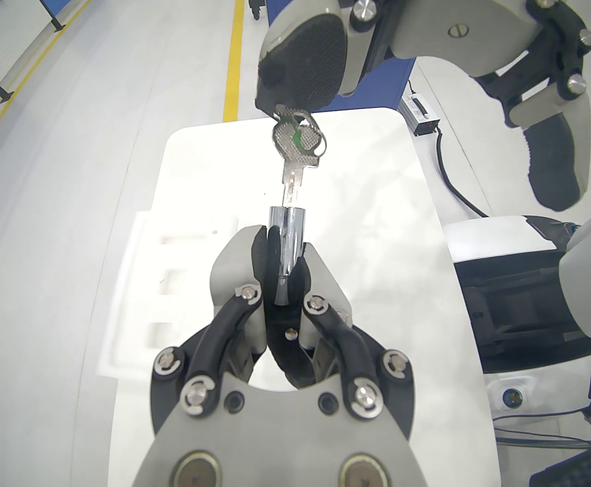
Taking depth into account, what's the distance between the point at x=212, y=67 and the point at x=485, y=336? Don't use digits.
two hundred twenty-seven centimetres
Taking depth into account, what's the distance between the point at x=322, y=189 and the point at x=430, y=224? Don't use digits.
twenty-two centimetres
Taking depth into account, what's the distance between the point at x=124, y=47 and the point at x=361, y=340? Don't use digits.
three hundred eleven centimetres
So how far away from us is the point at x=322, y=189 in this picture? Don't use digits.
forty-seven centimetres
quick q: the point at x=430, y=224 farther from cam than the point at x=124, y=47?
no
